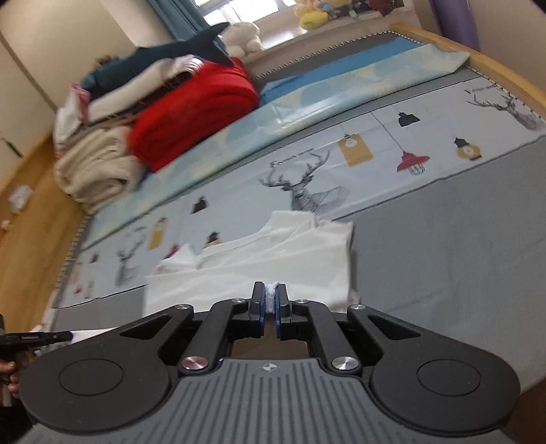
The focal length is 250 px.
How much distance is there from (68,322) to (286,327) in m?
1.163

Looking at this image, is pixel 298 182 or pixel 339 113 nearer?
pixel 298 182

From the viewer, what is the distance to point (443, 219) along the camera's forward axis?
1.186ft

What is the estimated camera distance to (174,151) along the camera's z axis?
1033 millimetres

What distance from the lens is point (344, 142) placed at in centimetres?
60.0

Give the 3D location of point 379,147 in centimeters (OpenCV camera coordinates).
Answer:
(25.0, -19.0, 53.1)

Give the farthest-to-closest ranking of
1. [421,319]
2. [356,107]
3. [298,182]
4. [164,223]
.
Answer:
[164,223] → [356,107] → [298,182] → [421,319]

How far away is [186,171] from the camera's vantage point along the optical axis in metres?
0.914

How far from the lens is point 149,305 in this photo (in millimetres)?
571

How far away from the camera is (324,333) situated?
0.237ft

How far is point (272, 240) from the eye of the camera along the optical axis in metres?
0.518

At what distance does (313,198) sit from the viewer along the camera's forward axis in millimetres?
538

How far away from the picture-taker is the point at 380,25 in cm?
96.9

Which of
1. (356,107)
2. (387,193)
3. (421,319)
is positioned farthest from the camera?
(356,107)

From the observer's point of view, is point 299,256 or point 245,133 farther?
point 245,133

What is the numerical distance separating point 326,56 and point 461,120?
33.84 inches

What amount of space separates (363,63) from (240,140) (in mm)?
606

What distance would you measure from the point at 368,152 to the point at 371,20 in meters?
1.090

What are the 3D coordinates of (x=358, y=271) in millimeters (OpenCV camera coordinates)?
(141, 66, 392)

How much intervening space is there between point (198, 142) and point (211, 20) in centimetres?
145.0

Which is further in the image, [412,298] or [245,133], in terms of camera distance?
[245,133]

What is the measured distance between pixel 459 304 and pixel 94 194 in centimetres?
155.8

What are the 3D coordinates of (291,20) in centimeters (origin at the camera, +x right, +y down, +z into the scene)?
(15.6, -163.9, 149.6)
